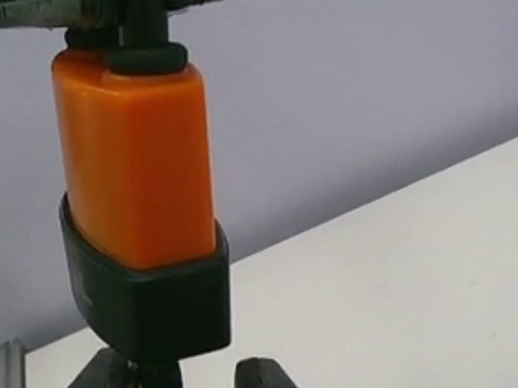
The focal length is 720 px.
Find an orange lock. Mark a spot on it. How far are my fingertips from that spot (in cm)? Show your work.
Where the fingertips would meet: pixel (190, 368), depth ≈ 14.9 cm
Orange lock: pixel (136, 141), depth ≈ 9.8 cm
Ahead = object depth − fingertip depth = 9.8 − 14.9 = -5.1 cm
Right of the fingertips ≈ -0.6 cm
Down from the fingertips ≈ -3.7 cm
Straight-line distance = √(ahead² + right² + down²) = √((-5.1)² + (-0.6)² + (-3.7)²) = 6.3 cm
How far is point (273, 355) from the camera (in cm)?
68.0
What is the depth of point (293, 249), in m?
0.804
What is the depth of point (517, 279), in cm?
64.8
